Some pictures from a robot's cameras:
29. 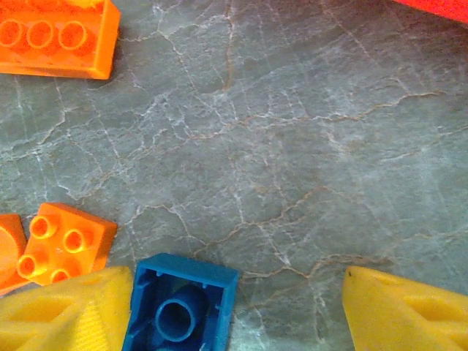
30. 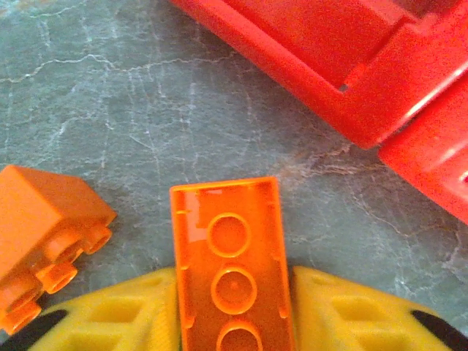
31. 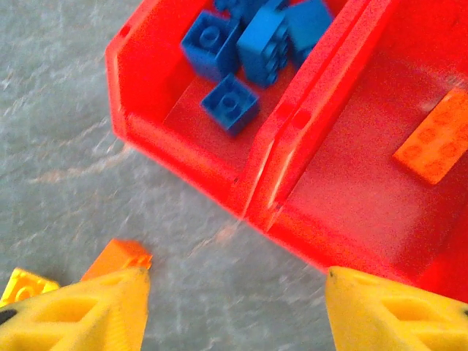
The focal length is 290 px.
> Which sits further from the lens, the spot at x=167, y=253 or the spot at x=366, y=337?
The spot at x=167, y=253
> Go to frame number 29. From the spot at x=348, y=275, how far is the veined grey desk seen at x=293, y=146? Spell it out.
Fifty millimetres
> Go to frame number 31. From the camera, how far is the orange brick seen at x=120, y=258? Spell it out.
One hundred eighty-seven millimetres
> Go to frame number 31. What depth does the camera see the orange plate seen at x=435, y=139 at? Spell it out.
One hundred eighty-eight millimetres
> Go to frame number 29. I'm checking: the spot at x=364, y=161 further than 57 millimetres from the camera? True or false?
True
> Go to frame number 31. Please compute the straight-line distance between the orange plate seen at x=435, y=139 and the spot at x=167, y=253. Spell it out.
Two hundred three millimetres
